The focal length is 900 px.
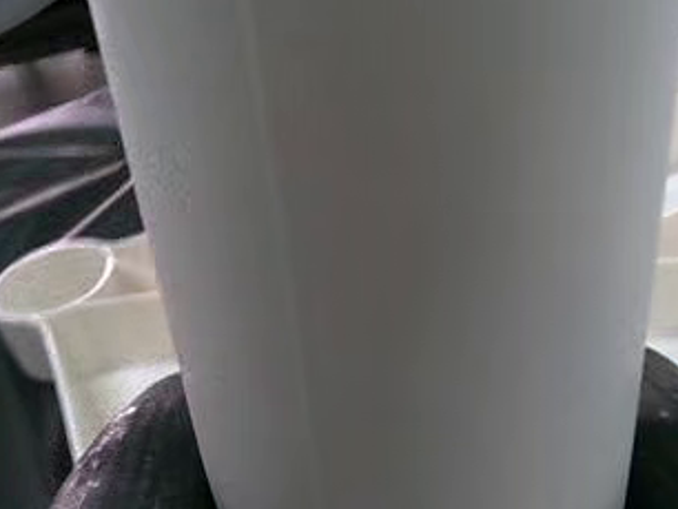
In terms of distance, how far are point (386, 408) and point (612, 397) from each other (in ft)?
0.054

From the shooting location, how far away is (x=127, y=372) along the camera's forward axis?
0.331 m

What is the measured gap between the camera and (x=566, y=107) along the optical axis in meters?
0.053

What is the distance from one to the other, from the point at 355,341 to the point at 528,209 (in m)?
0.013

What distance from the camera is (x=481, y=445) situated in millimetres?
57

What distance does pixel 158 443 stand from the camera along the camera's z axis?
71 mm

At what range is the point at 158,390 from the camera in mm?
79

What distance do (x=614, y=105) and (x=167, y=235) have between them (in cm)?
2.9

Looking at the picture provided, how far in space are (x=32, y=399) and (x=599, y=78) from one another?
0.328m

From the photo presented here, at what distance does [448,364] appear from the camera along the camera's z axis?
5.5 cm

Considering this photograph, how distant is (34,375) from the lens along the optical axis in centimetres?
35.1

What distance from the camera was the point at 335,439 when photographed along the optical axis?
2.27 inches

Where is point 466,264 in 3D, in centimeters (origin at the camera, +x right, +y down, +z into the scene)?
(0.8, 0.1, 5.3)

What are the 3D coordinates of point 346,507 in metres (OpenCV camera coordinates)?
(0.001, 0.017, 0.060)

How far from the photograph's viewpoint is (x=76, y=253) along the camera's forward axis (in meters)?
0.372

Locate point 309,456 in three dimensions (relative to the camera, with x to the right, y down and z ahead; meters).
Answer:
(-0.002, 0.014, 0.059)
